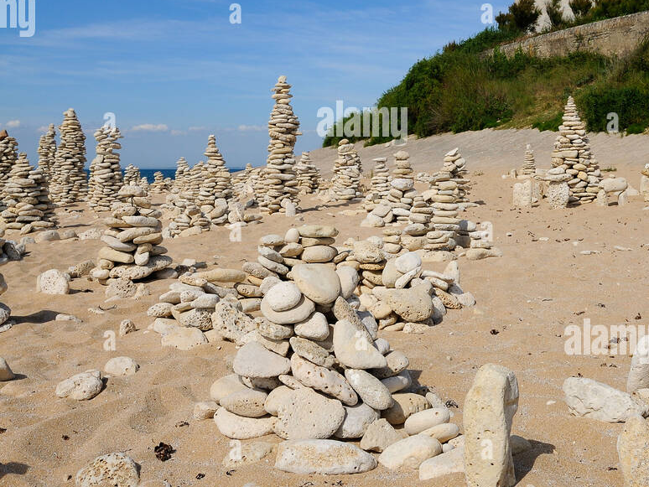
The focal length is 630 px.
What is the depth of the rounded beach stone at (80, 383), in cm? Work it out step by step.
Edges: (57, 397), (103, 379)
Physical span ≈ 37.9 cm
Apparent span = √((103 − 57)² + (397 − 379)²) = 49 px
Depth = focal length × physical span ÷ apparent span = 630 × 37.9 ÷ 49 = 487.3 cm
